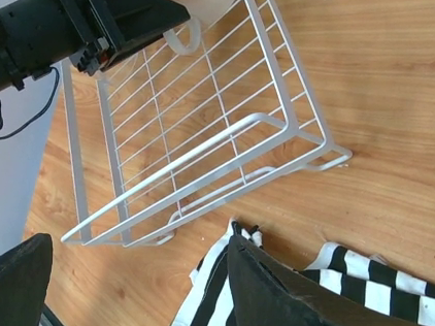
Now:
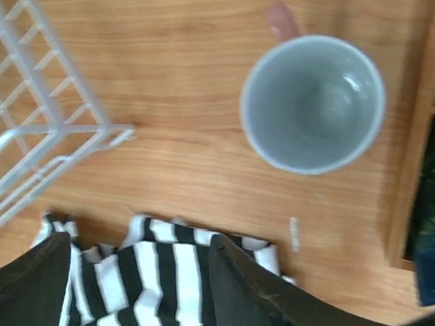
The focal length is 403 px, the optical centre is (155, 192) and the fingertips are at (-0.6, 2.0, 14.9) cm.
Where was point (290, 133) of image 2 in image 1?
out of view
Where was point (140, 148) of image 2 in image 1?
[351, 176]
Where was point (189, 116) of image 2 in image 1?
[419, 152]
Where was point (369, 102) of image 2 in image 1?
out of view
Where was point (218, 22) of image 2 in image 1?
out of view
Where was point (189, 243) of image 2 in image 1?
[386, 285]
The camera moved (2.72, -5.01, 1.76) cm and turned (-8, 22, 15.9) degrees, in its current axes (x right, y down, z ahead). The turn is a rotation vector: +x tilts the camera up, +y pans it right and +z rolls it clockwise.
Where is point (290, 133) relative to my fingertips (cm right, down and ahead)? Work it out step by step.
Match in image 1: out of view, so can't triangulate
Depth ≈ 26.3 cm
Right of the camera = (x - centre x) · depth / focal length = (290 - 155) · 26.3 / 403 = 8.8 cm
Down from the camera = (y - centre y) · depth / focal length = (133 - 192) · 26.3 / 403 = -3.9 cm
Offset = (right, down, depth) - fingertips = (8.8, -3.9, 26.3) - (-0.6, 2.0, 14.9) = (9.4, -5.9, 11.4) cm
Between the fingers? no
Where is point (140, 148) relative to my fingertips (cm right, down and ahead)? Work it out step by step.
Match in image 1: (351, 176)
Lens distortion: small
Corrected for the turn = (351, 176) rotated by (8, -22, -15.9) degrees = (168, 94)
Disparity in y = 94 - 148 = -54 px
Pixels from centre = 94 - 192 = -98 px
Depth = (focal length · move down - pixels from centre · move ahead) / disparity = (403 · (-5.01) - (-98) · 1.76) / (-54) = (-2019.03 - (-172.48)) / (-54) = -1846.55 / (-54) = 34.2 cm
Right of the camera = (x - centre x) · depth / focal length = (140 - 155) · 34.2 / 403 = -1.3 cm
Down from the camera = (y - centre y) · depth / focal length = (148 - 192) · 34.2 / 403 = -3.7 cm
Offset = (right, down, depth) - fingertips = (-1.3, -3.7, 34.2) - (-0.6, 2.0, 14.9) = (-0.7, -5.7, 19.3) cm
Between the fingers? no
